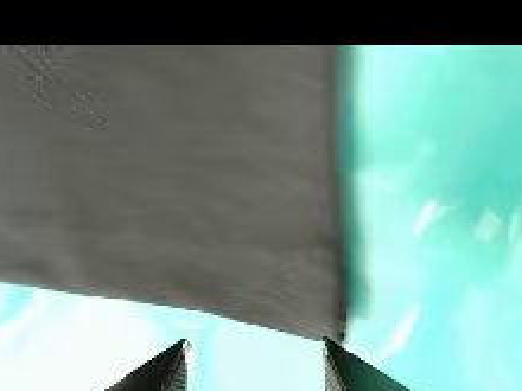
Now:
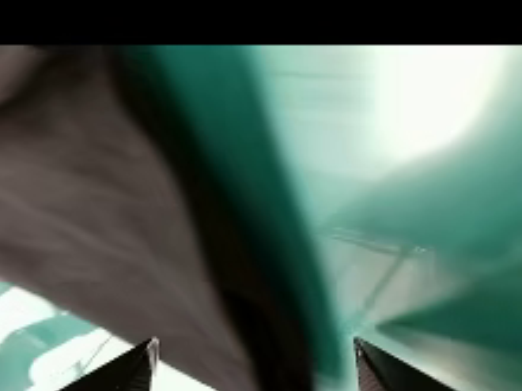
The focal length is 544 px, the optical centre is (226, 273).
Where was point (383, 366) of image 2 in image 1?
on the gripper
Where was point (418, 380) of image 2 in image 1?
on the gripper
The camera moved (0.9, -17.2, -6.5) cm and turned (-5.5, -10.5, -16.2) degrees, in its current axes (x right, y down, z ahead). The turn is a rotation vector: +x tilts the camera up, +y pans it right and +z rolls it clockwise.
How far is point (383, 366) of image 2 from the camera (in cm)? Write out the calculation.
In image 1: it moves with the camera, so can't triangulate
Depth by eye ≈ 14.1 cm
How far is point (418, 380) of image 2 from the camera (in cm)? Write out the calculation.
In image 1: it moves with the camera, so can't triangulate
Depth by eye ≈ 13.0 cm
